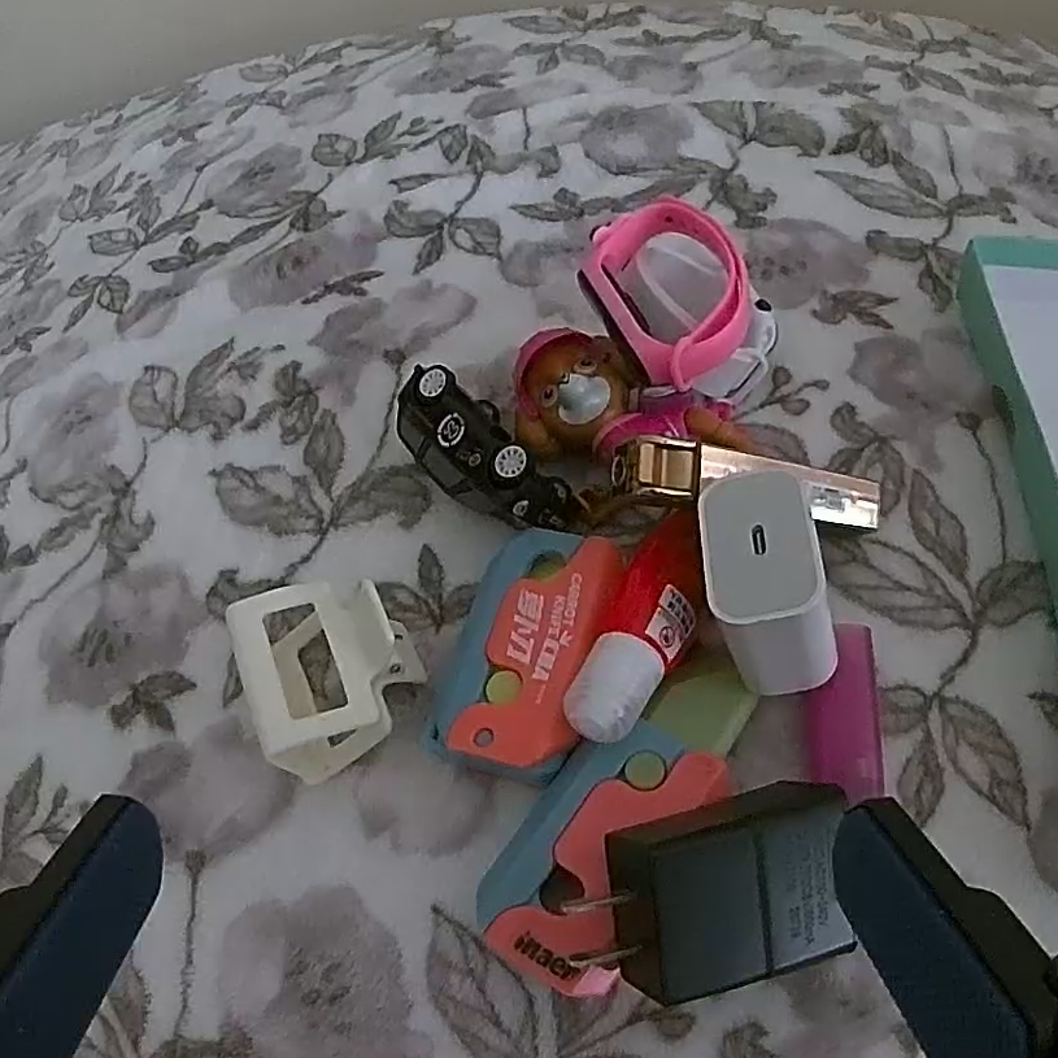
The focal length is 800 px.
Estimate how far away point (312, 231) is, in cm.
36.6
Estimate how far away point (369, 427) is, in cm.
29.1
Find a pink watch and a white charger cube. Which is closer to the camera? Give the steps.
Pink watch: pixel (673, 360), depth: about 22.0 cm
White charger cube: pixel (766, 582), depth: about 17.3 cm
Compare the depths: 17.3 < 22.0
Closer to the camera: white charger cube
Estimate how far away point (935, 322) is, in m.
0.26
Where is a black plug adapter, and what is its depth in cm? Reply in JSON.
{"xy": [723, 893], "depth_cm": 15.3}
